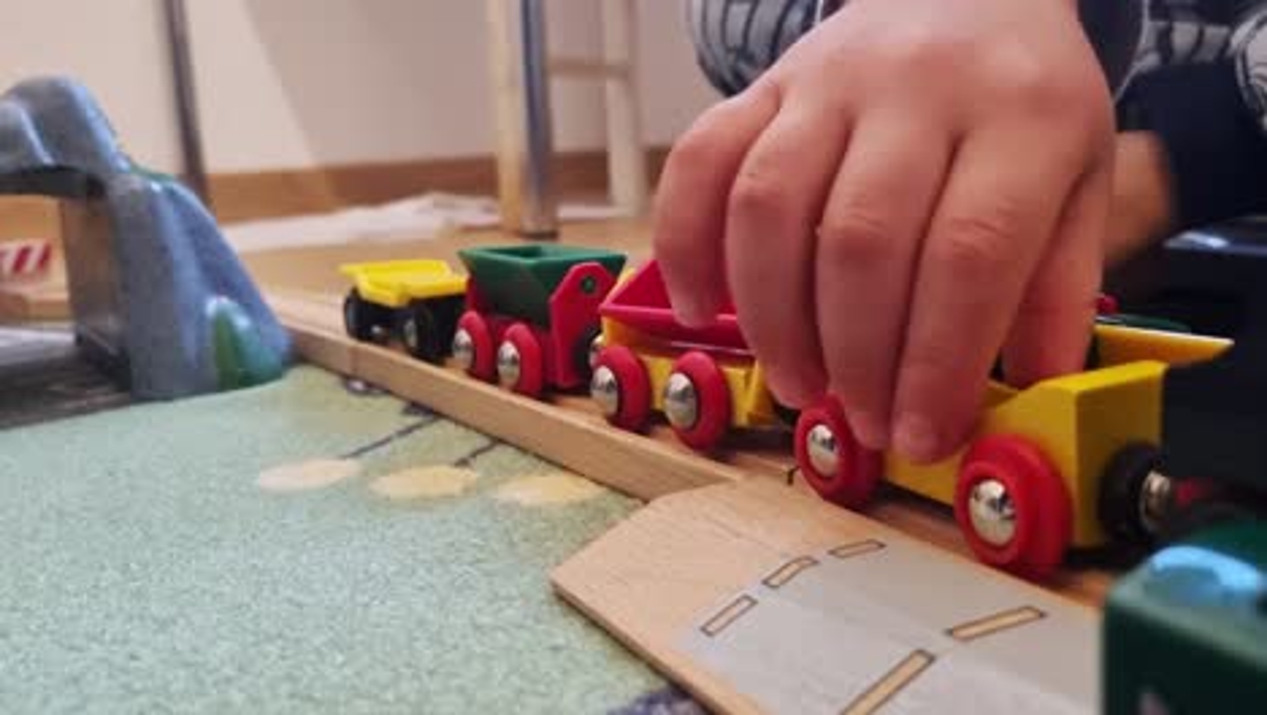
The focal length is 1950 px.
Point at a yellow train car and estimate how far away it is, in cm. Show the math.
Position in the image: (1035, 456)
Opposite edges: (829, 499), (1230, 342)
Apparent span = √((1230 - 829)² + (499 - 342)²) = 431 px
True span ≈ 7.0 cm
Distance from the camera = focal length × true span / apparent span = 1950 × 7.0 / 431 = 31.7 cm
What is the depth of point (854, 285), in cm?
28.4
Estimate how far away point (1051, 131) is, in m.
0.29
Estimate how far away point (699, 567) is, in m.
0.34
